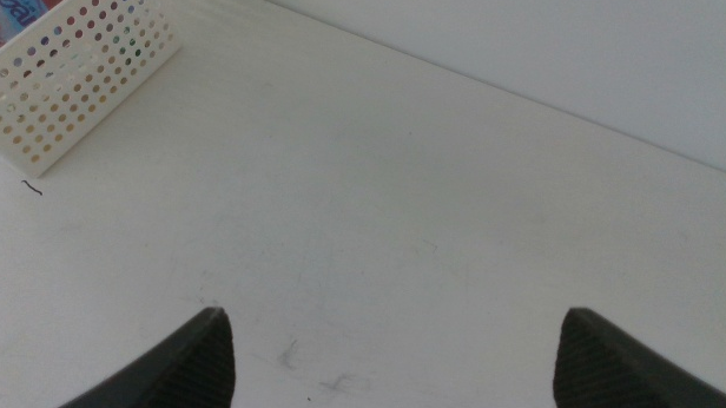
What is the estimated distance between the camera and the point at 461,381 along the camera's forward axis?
0.444m

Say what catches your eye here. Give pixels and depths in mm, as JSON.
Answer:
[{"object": "dustbin", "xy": [84, 90], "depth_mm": 549}]

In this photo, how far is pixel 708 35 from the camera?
0.443 m

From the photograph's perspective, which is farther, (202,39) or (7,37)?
(202,39)

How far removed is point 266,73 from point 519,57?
28.4 cm

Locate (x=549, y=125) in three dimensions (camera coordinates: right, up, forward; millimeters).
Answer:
(204, 85, 582)

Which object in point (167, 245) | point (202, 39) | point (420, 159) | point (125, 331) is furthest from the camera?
point (202, 39)

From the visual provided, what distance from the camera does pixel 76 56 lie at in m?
0.521

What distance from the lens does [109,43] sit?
54.7 centimetres

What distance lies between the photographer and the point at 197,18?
2.214ft

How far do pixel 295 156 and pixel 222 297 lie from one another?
0.166 metres

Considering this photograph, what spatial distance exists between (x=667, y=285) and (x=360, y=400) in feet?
0.950

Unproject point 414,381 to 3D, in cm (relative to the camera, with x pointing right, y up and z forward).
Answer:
(4.3, -14.8, 44.6)

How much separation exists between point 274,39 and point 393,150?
21.6 cm

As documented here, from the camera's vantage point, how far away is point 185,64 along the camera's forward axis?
0.635m

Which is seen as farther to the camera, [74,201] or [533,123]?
[533,123]

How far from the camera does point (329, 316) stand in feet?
1.554

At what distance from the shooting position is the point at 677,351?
1.456 feet
